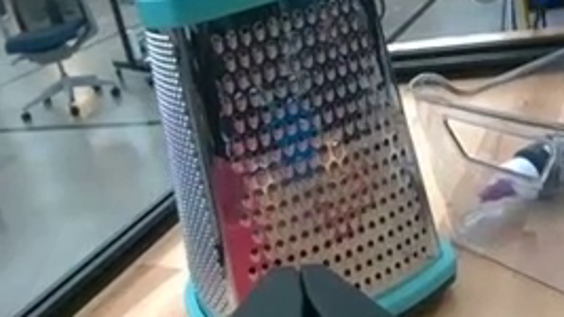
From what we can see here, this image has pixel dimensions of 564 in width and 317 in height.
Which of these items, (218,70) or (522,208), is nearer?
(218,70)

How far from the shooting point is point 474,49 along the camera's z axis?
0.80 metres

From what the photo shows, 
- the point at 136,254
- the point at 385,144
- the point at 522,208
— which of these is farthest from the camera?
the point at 136,254

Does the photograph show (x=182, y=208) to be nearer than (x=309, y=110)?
No

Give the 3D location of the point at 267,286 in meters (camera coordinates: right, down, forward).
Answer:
(-0.002, 0.018, 0.097)

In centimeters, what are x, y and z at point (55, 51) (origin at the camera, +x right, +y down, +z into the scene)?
(-139.3, -65.4, 412.3)

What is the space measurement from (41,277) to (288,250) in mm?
2172

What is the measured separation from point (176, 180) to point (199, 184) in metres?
0.03

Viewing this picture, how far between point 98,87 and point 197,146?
436.7 centimetres

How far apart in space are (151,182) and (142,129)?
766 millimetres

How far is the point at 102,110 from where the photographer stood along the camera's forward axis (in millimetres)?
4156

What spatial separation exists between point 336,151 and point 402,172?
0.04m

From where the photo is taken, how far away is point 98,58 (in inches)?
198.09

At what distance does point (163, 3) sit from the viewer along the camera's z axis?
30.2 centimetres

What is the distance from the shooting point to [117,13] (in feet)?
15.68

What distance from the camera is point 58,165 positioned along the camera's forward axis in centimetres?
338.8

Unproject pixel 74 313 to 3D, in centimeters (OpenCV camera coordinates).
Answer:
(-14.1, 10.5, 45.3)

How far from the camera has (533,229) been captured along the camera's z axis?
0.44 m

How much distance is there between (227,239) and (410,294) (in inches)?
4.11

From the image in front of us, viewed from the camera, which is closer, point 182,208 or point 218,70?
point 218,70

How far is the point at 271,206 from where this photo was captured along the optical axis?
1.096ft

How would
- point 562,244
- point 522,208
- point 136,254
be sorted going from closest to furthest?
point 562,244 → point 522,208 → point 136,254

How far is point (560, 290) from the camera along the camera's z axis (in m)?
0.38
